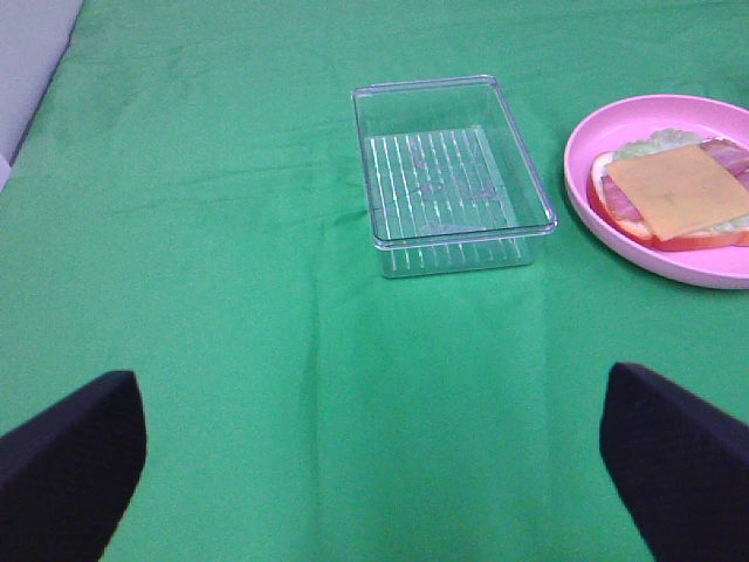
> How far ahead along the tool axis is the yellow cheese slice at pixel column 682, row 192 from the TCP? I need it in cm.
34cm
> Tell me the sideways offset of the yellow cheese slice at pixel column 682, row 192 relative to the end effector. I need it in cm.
right by 25cm
